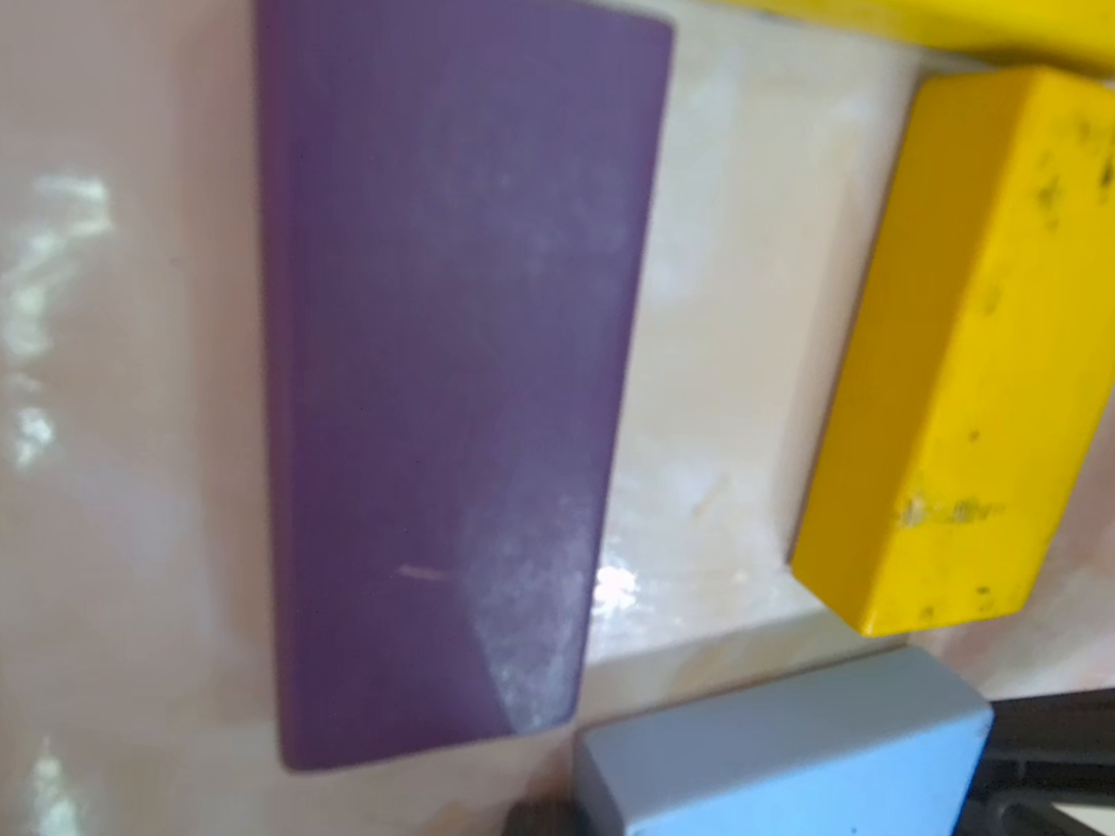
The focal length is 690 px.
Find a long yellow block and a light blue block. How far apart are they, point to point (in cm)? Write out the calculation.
Long yellow block: at (1043, 181), depth ≈ 6.7 cm
Light blue block: at (757, 797), depth ≈ 8.4 cm
Offset in the image plane ≈ 6.9 cm
Depth offset = 8.4 − 6.7 = 1.7 cm
Total distance = √(offset in the image plane² + depth offset²) = √(6.9² + 1.7²) = 7.1 cm
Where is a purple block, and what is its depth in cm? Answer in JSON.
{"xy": [458, 100], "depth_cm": 4.6}
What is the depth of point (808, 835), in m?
0.090
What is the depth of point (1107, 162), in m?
0.069
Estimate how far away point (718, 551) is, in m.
0.088
